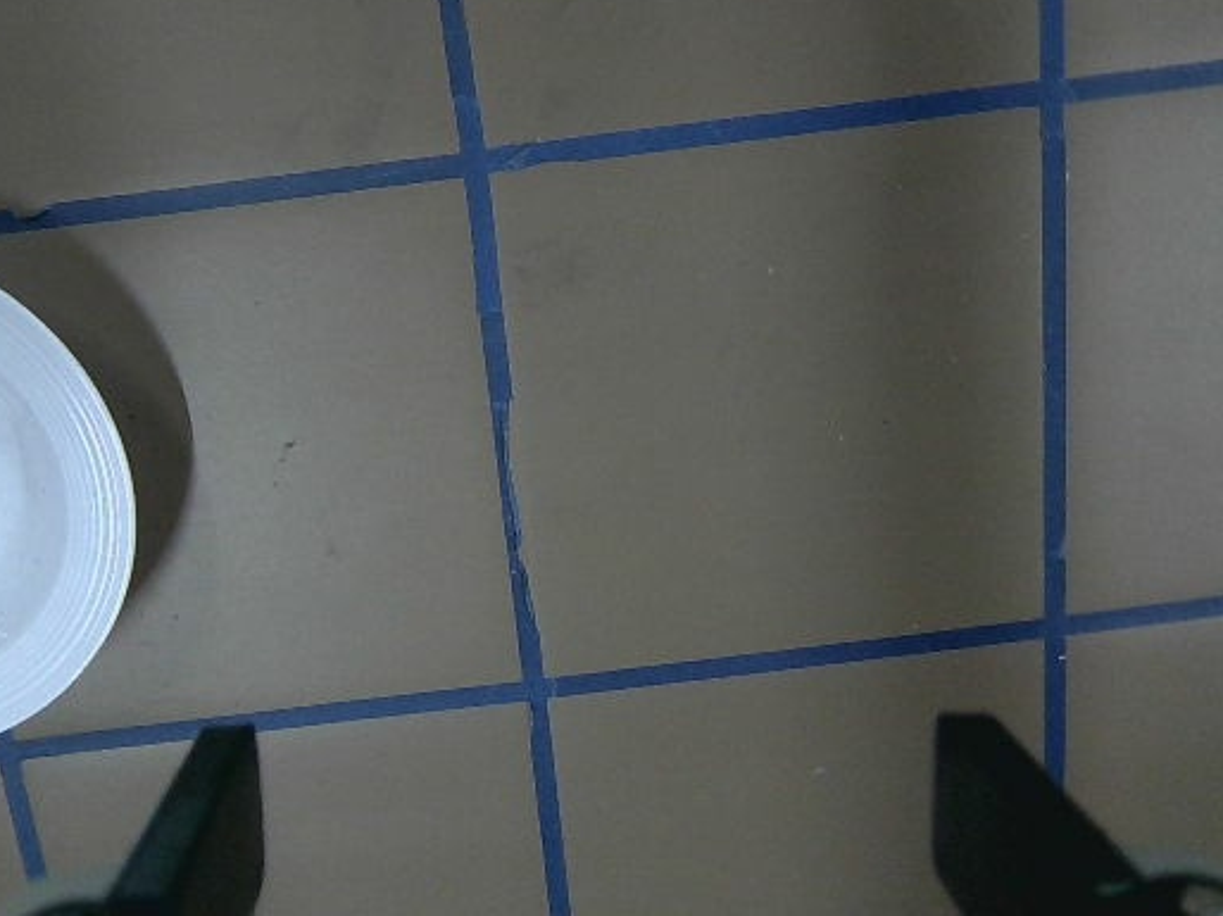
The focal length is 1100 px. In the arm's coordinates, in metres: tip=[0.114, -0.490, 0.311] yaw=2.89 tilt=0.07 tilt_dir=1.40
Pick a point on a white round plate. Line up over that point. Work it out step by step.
White round plate: pixel (74, 491)
Where the gripper would land: (533, 363)
Offset right in the image ≈ -0.190 m
Offset up in the image ≈ -0.046 m
Image right, in the arm's axes = (cos(yaw), sin(yaw)) = (cos(2.89), sin(2.89)) = (-0.969, 0.249)
Image up, in the arm's axes = (-sin(yaw), cos(yaw)) = (-0.249, -0.969)
Move = offset right × image right + offset up × image up = -0.190 × (-0.969, 0.249) + (-0.046) × (-0.249, -0.969) = (0.196, -0.003) m
Target = tip + move = (0.114, -0.490) + (0.196, -0.003) = (0.310, -0.493) m
Length of the move = √(0.196² + (-0.003)²) = 0.196 m
Already lined up (within 0.02 m)? 0.196 ≥ 0.02, so no
